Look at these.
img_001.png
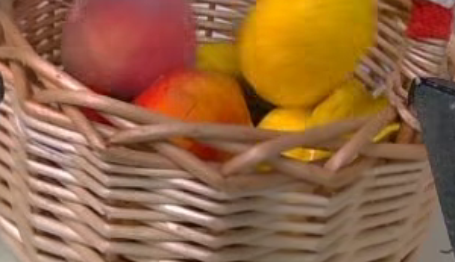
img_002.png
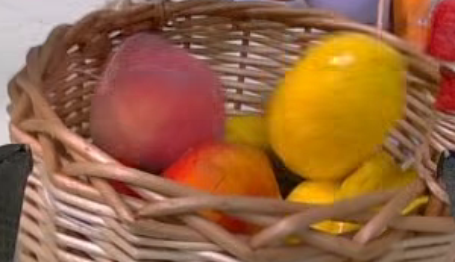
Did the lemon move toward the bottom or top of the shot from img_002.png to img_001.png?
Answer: top
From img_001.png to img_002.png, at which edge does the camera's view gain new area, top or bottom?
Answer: top
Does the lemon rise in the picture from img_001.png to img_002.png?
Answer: no
